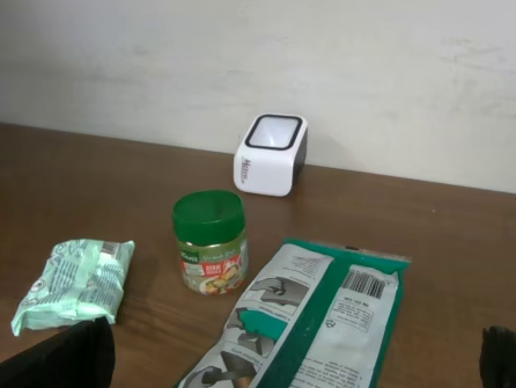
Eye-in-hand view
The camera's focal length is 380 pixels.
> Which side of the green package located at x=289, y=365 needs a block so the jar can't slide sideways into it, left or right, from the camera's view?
left
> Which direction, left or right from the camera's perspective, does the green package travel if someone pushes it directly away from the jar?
right
